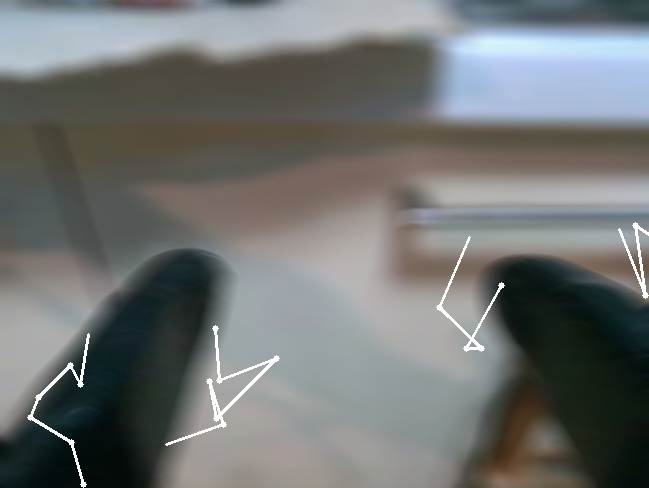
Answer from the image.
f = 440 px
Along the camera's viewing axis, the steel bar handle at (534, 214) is 9.3 inches out.
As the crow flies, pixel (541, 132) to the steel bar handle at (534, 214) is 1.7 inches.
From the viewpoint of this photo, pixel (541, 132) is 8.7 inches away.
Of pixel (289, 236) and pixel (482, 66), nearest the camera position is pixel (482, 66).
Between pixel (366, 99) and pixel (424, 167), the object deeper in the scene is pixel (424, 167).
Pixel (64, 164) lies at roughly 9.0 inches from the camera.
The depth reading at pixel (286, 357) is 12.3 inches.
